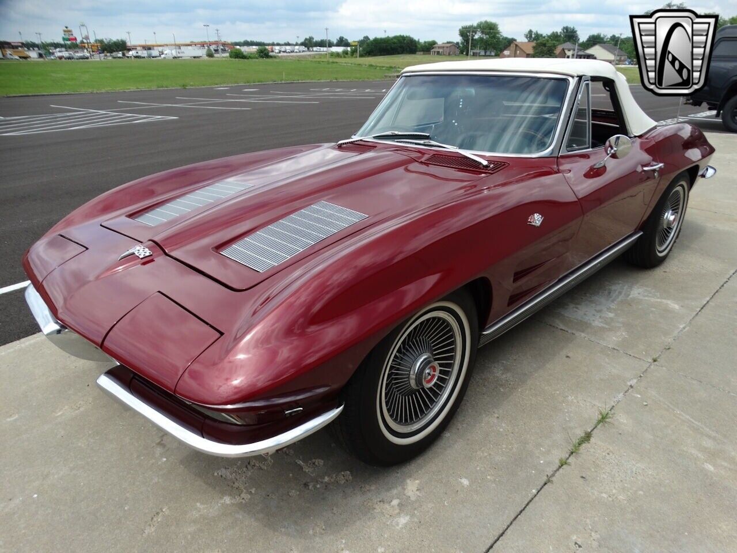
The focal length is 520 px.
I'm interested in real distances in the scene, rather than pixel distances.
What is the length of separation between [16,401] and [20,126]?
12396mm

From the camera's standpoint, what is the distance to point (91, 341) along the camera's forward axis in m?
1.80

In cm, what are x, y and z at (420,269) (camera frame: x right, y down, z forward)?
(19, -3, 186)

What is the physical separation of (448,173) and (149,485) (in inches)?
74.6

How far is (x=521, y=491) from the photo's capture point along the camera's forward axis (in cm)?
199

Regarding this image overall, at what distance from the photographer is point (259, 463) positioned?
215cm

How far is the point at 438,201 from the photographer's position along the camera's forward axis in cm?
220

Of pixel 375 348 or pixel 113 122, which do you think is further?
pixel 113 122

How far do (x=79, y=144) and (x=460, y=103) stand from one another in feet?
30.1

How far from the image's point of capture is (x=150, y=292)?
1835 mm

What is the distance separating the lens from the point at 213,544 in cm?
178

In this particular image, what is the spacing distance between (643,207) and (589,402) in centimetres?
164

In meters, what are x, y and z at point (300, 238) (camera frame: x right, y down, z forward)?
(-0.27, -0.15, 2.04)

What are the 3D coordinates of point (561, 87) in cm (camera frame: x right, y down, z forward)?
(110, -108, 295)

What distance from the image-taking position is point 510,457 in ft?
7.04

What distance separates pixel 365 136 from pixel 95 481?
2406mm

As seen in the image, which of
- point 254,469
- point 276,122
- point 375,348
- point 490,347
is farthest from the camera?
point 276,122

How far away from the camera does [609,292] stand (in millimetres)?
3611

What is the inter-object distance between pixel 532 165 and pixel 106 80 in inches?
1213

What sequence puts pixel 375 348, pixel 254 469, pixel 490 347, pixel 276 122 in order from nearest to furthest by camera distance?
pixel 375 348 < pixel 254 469 < pixel 490 347 < pixel 276 122

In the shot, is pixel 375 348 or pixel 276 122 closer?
pixel 375 348

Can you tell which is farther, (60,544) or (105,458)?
(105,458)

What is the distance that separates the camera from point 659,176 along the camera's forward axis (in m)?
3.50
